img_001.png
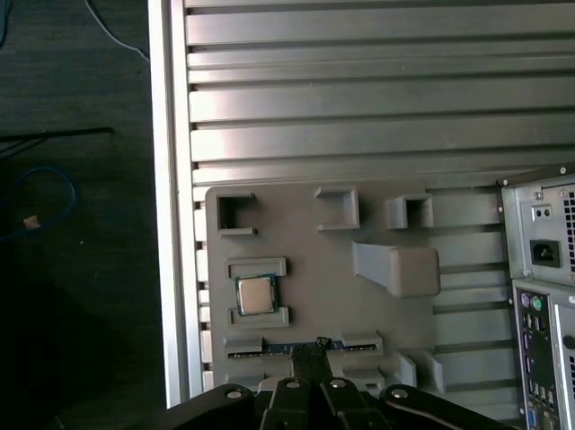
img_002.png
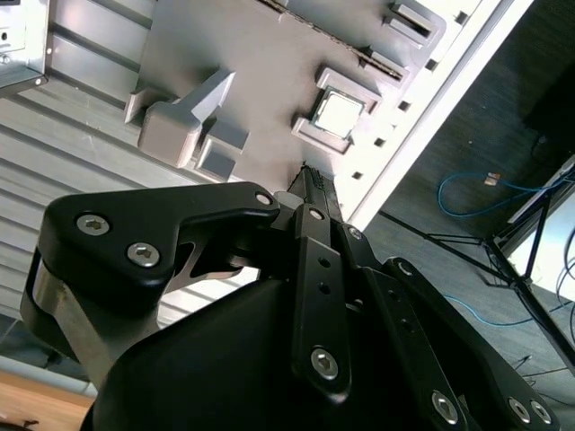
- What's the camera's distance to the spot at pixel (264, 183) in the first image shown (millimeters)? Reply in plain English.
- Around 359 millimeters.
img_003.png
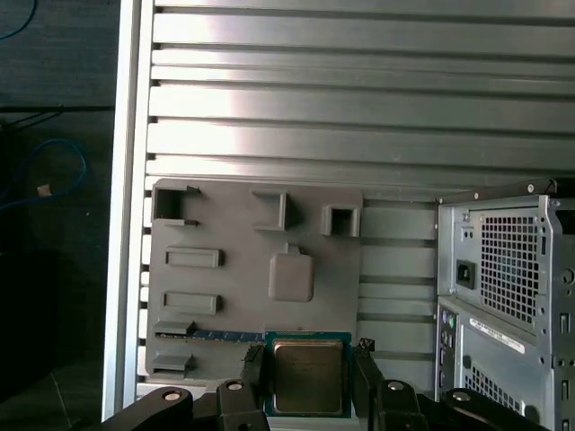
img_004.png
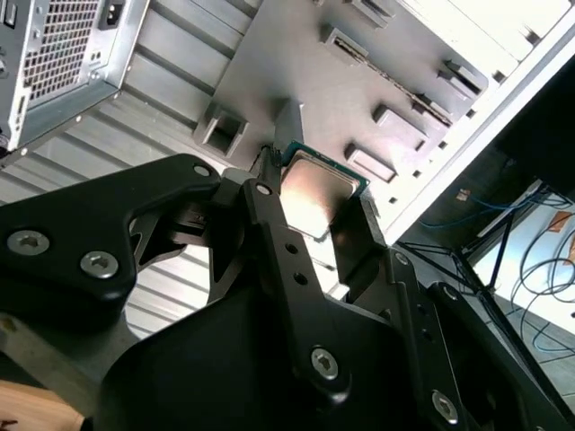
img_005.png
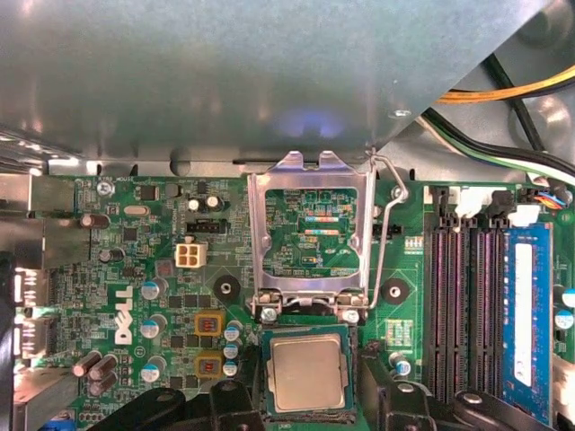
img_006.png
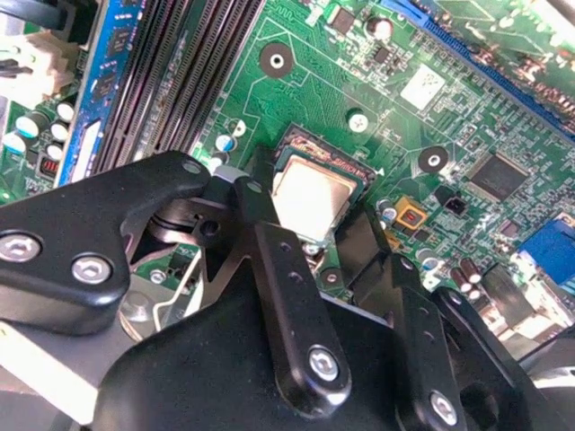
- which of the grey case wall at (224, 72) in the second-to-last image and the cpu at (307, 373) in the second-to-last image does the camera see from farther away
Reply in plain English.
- The cpu is the more distant one.
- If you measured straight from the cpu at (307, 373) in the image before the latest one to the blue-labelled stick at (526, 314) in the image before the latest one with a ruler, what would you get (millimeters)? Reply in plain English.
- It's about 89 millimeters.
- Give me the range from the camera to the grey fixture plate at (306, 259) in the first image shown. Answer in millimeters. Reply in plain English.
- 350 millimeters from the camera.
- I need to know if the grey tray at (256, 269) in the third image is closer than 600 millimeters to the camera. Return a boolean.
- True
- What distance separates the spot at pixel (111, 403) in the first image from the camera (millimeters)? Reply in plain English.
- Looks like 1177 millimeters.
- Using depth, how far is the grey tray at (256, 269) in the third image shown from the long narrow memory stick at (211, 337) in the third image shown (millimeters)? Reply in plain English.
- ~80 millimeters
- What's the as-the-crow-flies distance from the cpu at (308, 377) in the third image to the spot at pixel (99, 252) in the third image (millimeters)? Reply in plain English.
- roughly 1282 millimeters
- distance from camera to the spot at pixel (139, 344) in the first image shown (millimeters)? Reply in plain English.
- 1180 millimeters, roughly.
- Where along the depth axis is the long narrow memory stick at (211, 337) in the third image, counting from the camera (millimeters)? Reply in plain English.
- Its depth is about 355 millimeters.
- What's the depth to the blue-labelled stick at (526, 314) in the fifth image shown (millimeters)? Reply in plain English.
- Maybe 135 millimeters.
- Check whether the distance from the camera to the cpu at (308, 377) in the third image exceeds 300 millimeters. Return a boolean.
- False
